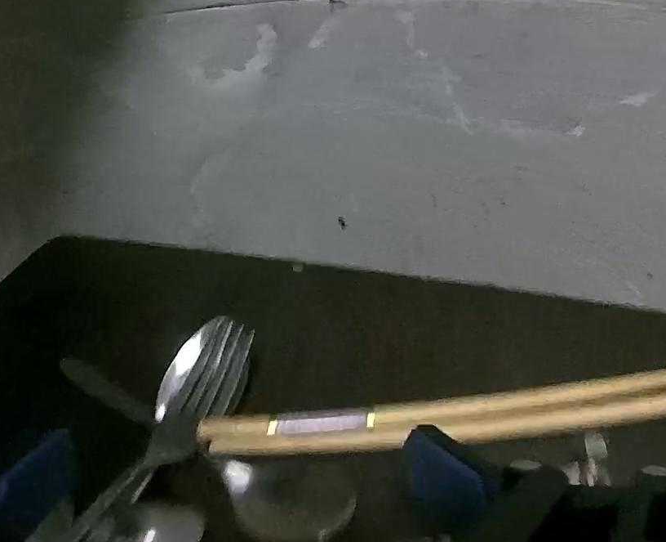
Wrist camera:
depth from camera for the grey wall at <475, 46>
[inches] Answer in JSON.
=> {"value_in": 9.0}
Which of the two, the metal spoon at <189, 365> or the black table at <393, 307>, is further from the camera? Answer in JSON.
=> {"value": "black table"}
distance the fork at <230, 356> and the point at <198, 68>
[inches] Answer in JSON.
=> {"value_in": 5.5}
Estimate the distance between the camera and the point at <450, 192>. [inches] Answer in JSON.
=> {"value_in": 10.9}
